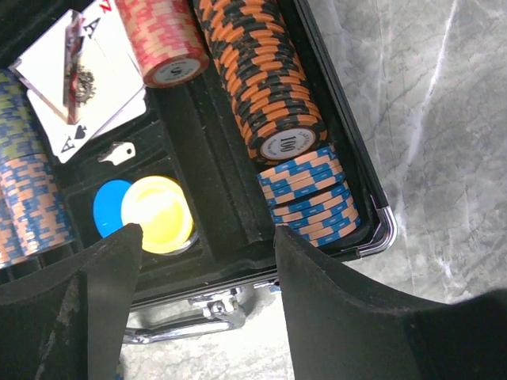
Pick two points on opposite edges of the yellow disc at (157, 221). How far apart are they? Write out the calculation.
Real size ≈ 5.0 cm
Edges: (142, 178), (169, 252)
Size in pixels = √((169 - 142)² + (252 - 178)²) = 79 px
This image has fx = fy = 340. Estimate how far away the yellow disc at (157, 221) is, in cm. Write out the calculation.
Depth = focal length · real size / size in pixels = 340 · 5.0 / 79 = 21.5 cm
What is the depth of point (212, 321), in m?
0.227
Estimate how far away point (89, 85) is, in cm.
22.1
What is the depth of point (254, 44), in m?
0.159
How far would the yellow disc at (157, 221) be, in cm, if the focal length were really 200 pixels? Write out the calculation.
Depth = focal length · real size / size in pixels = 200 · 5.0 / 79 = 12.7 cm
